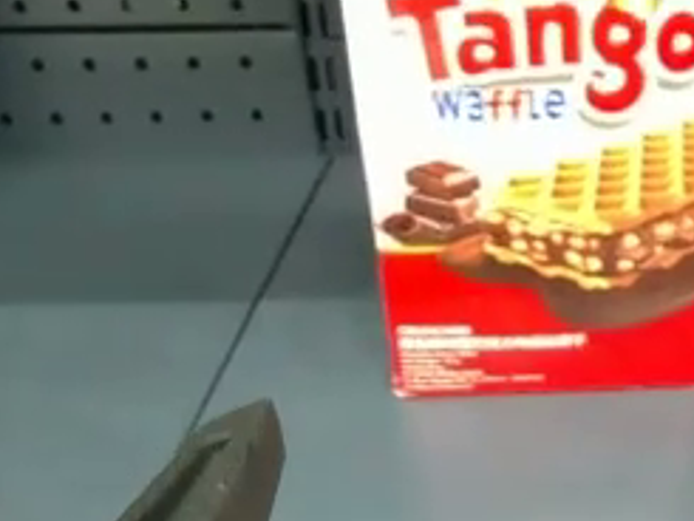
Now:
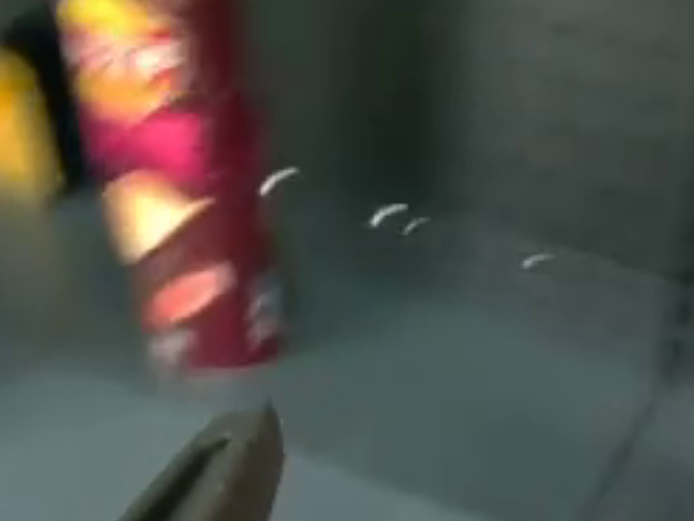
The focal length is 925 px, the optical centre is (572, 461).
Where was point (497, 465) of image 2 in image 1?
[150, 258]
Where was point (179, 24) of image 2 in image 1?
out of view
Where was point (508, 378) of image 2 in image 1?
[146, 194]
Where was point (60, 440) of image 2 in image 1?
out of view
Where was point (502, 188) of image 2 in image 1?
out of view
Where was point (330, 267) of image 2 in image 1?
out of view
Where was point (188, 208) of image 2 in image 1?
out of view
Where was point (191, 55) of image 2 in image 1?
out of view
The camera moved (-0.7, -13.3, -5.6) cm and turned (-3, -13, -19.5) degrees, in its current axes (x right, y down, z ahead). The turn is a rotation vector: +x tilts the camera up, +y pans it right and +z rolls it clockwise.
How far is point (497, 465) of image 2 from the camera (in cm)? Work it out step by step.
Match in image 1: (150, 258)
Lens distortion: small
With the camera's turn undone = (150, 258) rotated by (3, 13, 19.5) degrees = (468, 132)
Disparity in y = 132 − 465 = -333 px
Pixels from centre = 132 − 461 = -329 px
Depth = (focal length × move down − pixels from centre × move ahead) ÷ disparity = (925 × (-13.3) − (-329) × (-5.6)) ÷ (-333) = (-12302.5 − 1842.4) ÷ (-333) = -14144.9 ÷ (-333) = 42.5 cm
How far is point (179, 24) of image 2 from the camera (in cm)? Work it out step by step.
Match in image 1: out of view, so can't triangulate
Depth by eye ≈ 34.1 cm
